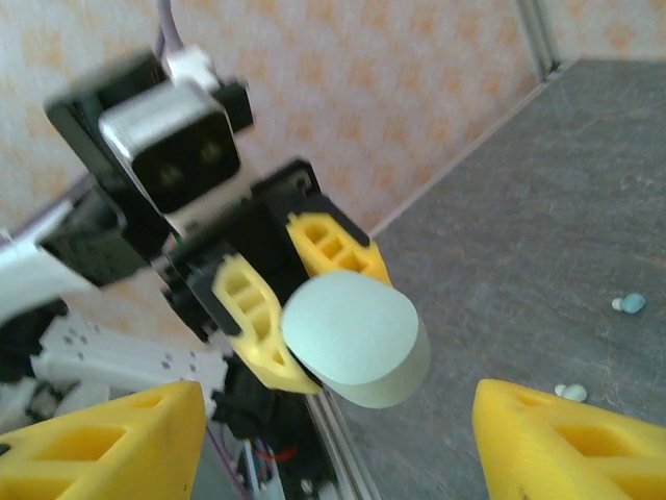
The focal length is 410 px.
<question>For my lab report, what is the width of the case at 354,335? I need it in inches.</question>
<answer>1.6</answer>
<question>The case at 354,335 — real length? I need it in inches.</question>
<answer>2.3</answer>
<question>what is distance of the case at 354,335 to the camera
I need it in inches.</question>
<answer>5.5</answer>
